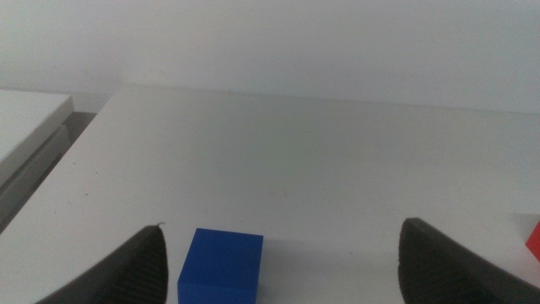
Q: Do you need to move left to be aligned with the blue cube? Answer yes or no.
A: Yes
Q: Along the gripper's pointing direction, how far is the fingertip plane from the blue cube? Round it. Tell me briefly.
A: About 11 cm, forward only.
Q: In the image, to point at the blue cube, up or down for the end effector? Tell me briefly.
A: Down.
